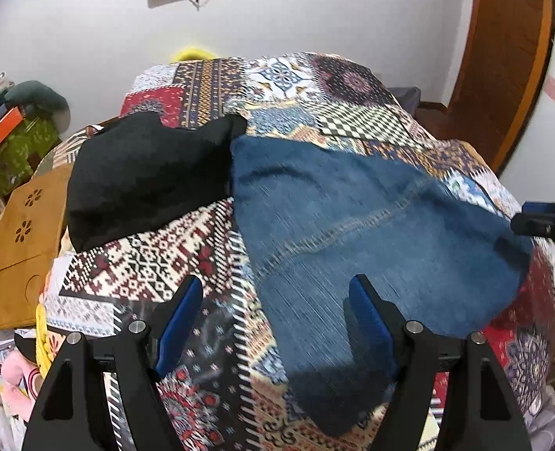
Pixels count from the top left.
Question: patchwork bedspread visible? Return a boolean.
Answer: True

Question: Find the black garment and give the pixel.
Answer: (x=146, y=175)

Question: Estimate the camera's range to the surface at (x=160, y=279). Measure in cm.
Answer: Around 24.1 centimetres.

